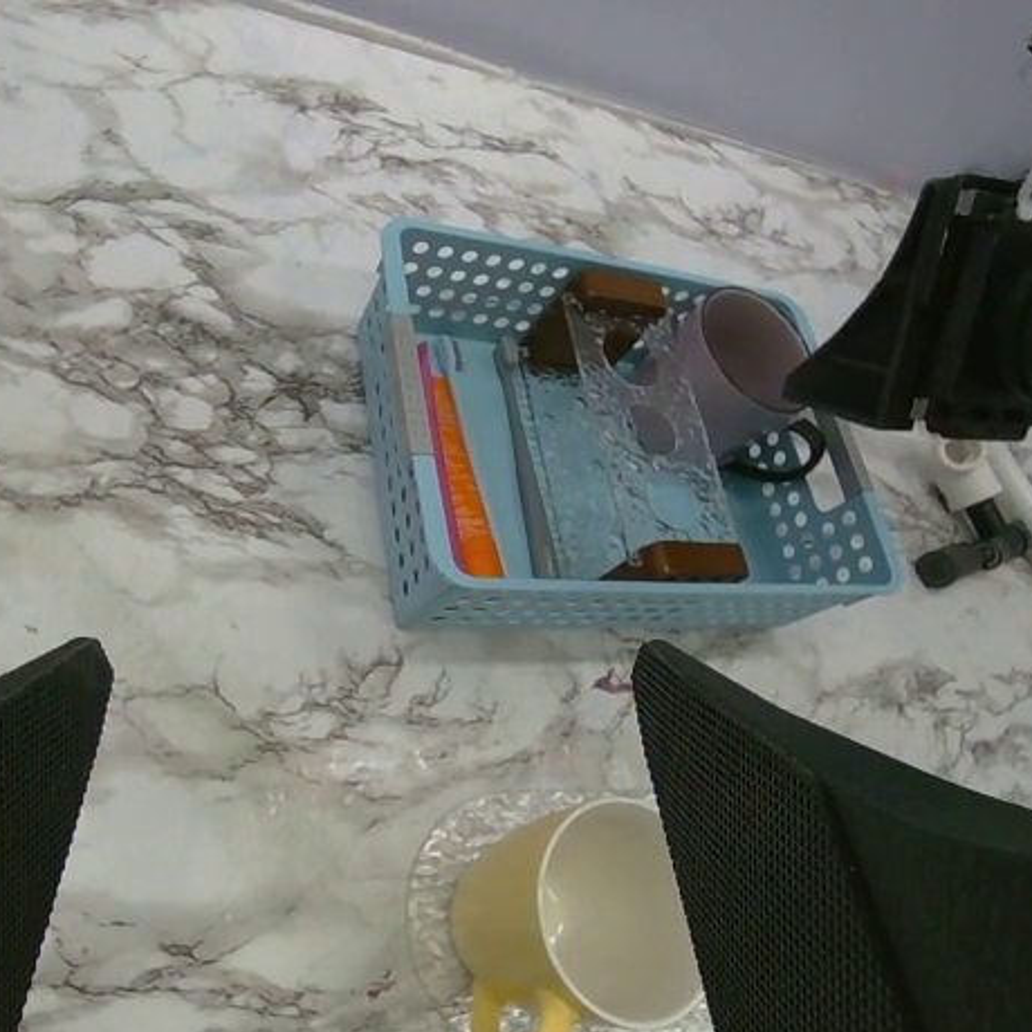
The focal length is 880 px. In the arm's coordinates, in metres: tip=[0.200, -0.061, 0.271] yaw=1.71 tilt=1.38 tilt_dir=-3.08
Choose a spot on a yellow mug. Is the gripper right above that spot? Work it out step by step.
Yellow mug: at (568, 918)
Spot straight below the gripper: (160, 869)
Offset right in the picture ≈ 0.186 m
Offset up in the picture ≈ -0.015 m
Picture right, in the arm's axes = (cos(yaw), sin(yaw)) = (cos(1.71), sin(1.71)) = (-0.139, 0.990)
Picture up, in the arm's axes = (-sin(yaw), cos(yaw)) = (-0.990, -0.139)
Move = offset right · picture right + offset up · picture up = 0.186 · (-0.139, 0.990) + (-0.015) · (-0.990, -0.139) = (-0.011, 0.186) m
Goal = tip + move = (0.200, -0.061) + (-0.011, 0.186) = (0.189, 0.125) m
Length of the move = √((-0.011)² + 0.186²) = 0.186 m
Lined up (within 0.02 m)? 0.186 ≥ 0.02, so no
